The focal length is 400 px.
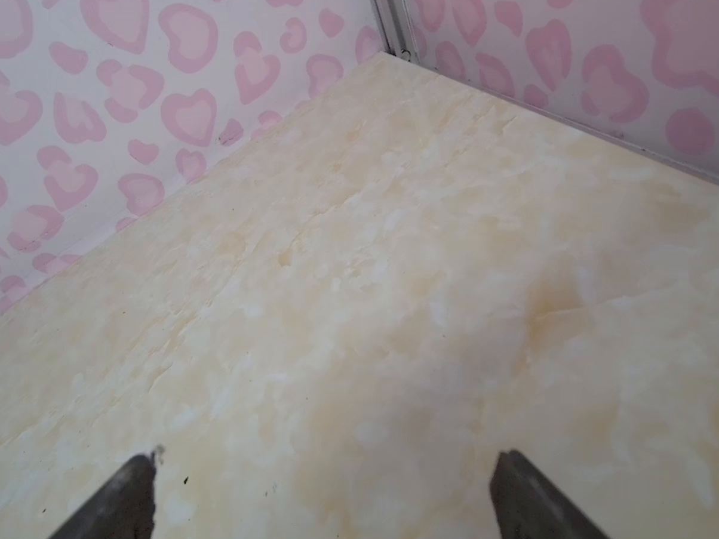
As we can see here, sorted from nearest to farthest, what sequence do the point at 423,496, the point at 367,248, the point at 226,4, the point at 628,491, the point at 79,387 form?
1. the point at 628,491
2. the point at 423,496
3. the point at 367,248
4. the point at 79,387
5. the point at 226,4

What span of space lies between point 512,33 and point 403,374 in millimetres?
342

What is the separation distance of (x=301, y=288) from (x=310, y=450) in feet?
0.393

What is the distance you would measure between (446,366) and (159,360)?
237 mm

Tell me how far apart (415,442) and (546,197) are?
17.9 centimetres

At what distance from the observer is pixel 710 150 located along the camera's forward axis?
30.9 cm

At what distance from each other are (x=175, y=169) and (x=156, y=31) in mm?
163

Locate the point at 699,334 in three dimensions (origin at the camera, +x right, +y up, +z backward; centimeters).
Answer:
(16.0, -2.8, -21.0)

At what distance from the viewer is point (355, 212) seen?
355 millimetres

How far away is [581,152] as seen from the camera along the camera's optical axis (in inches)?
11.89

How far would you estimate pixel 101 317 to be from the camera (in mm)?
400

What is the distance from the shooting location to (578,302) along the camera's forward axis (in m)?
0.238

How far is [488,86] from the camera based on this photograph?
18.98 inches

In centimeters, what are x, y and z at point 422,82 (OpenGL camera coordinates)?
(6.8, 19.5, -44.4)

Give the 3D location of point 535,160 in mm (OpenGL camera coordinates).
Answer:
(131, 78, -313)

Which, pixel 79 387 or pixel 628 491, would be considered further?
pixel 79 387

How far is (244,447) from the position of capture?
0.256m

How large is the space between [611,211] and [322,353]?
20.2 cm

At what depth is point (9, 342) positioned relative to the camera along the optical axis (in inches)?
17.34

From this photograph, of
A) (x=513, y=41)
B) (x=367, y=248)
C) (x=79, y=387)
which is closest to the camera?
(x=367, y=248)

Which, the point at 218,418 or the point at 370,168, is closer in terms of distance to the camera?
the point at 218,418

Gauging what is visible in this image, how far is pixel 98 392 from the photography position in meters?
0.334

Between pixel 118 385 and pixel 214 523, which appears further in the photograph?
pixel 118 385
